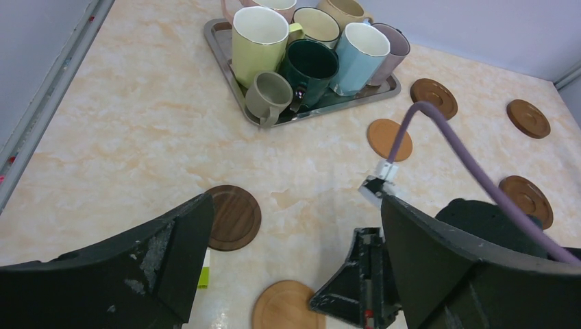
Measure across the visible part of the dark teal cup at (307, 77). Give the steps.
Actual size ≈ 8.2 cm
Edges: (282, 62), (326, 89)
Size in the image = √((326 - 282)² + (89 - 62)²) = 52 px
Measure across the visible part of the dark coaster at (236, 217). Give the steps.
Actual size ≈ 8.6 cm
Edges: (232, 186), (236, 249)
Size in the image = √((236 - 232)² + (249 - 186)²) = 63 px
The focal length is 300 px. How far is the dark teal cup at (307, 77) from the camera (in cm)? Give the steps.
Depth = focal length × actual size / size in the image = 300 × 8.2 / 52 = 47.3 cm
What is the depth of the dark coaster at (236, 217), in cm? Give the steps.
Depth = focal length × actual size / size in the image = 300 × 8.6 / 63 = 41.0 cm
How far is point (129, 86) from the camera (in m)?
0.451
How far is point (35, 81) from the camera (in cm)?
42.4
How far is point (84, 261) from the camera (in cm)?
6.6
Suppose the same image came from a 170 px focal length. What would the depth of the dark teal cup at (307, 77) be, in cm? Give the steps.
Depth = focal length × actual size / size in the image = 170 × 8.2 / 52 = 26.8 cm
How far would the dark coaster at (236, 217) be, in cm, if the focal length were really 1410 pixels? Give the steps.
Depth = focal length × actual size / size in the image = 1410 × 8.6 / 63 = 192.5 cm
